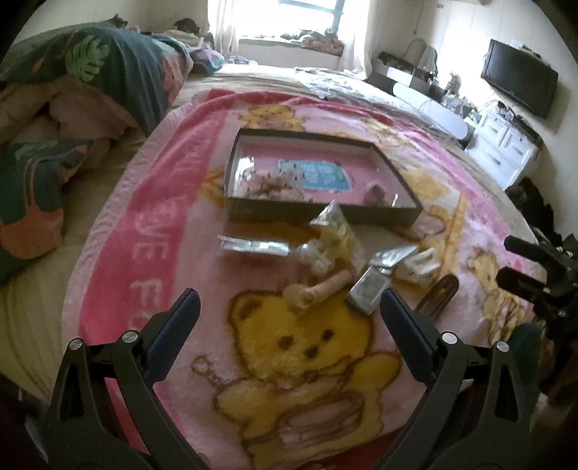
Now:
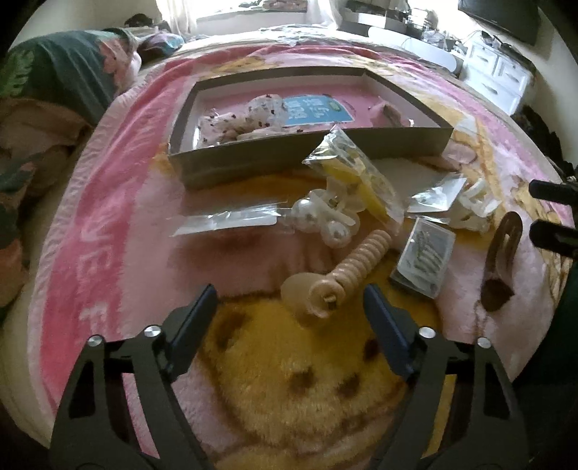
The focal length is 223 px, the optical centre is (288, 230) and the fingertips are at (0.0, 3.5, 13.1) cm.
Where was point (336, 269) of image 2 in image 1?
[315, 286]
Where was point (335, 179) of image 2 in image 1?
[325, 236]
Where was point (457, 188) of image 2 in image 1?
[405, 253]
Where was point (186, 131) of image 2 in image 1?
[231, 173]
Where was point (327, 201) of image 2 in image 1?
[318, 248]
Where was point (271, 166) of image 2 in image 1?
[287, 217]
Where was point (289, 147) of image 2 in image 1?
[301, 210]
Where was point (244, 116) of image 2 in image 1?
[276, 176]
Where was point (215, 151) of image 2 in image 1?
[255, 202]
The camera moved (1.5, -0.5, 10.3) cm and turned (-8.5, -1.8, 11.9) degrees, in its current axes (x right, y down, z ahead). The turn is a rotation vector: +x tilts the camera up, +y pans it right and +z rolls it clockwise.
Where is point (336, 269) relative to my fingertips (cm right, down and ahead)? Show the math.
Same point in image 1: (315, 286)
Lens distortion: small
With the camera's turn undone = (315, 286) rotated by (8.5, 1.8, -11.9) degrees = (329, 245)
Shift in y = 245 - 269 = -24 px
Pixels from centre = 245 - 230 = 15 px
Depth = (focal length * move down - pixels from centre * move ahead) / shift = (223 * (-0.5) - 15 * 10.3) / (-24) = (-111.5 - 154.5) / (-24) = -266 / (-24) = 11.1 cm
Right of the camera = (x - centre x) * depth / focal length = (336 - 288) * 11.1 / 223 = 2.4 cm
Down from the camera = (y - centre y) * depth / focal length = (269 - 230) * 11.1 / 223 = 1.9 cm
From the fingertips = (right, down, depth) - fingertips = (2.4, 1.9, 11.1) - (0.0, 3.5, 13.1) = (2.4, -1.6, -2.0) cm
Between the fingers? no
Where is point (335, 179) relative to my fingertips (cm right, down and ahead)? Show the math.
Same point in image 1: (325, 236)
Lens distortion: too large to triangulate
Depth by eye ~ 14.3 cm
Right of the camera ~ 3.1 cm
Down from the camera ~ -3.4 cm
From the fingertips = (right, down, depth) - fingertips = (3.1, -3.4, 14.3) - (0.0, 3.5, 13.1) = (3.1, -6.9, 1.2) cm
Between the fingers? no
